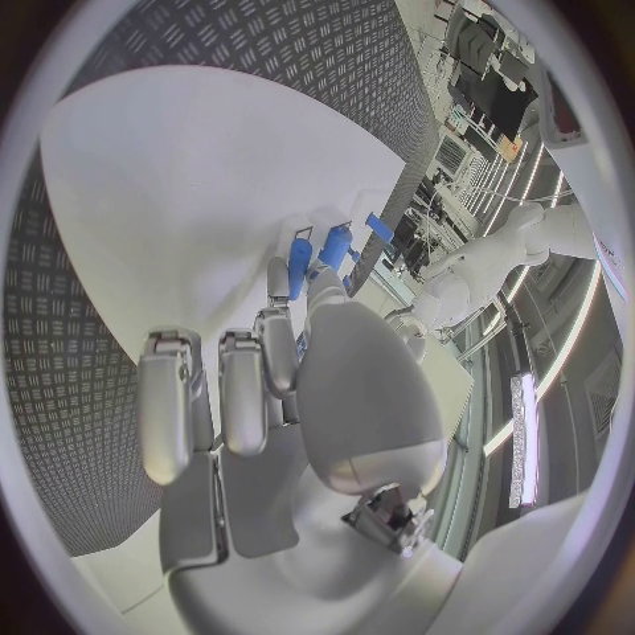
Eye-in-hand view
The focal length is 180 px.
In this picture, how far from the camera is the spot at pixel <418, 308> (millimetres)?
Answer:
325 millimetres
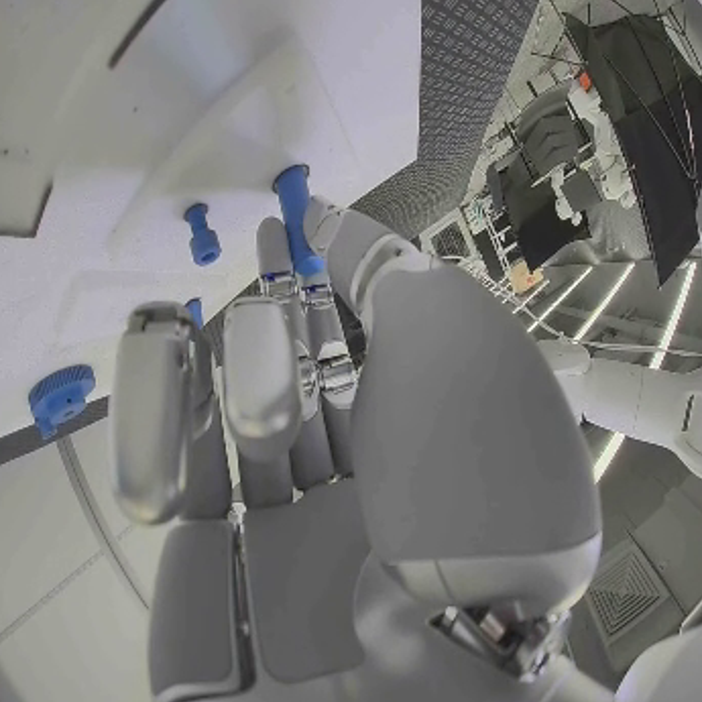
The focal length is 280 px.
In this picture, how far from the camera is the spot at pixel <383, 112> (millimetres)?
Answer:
125 millimetres
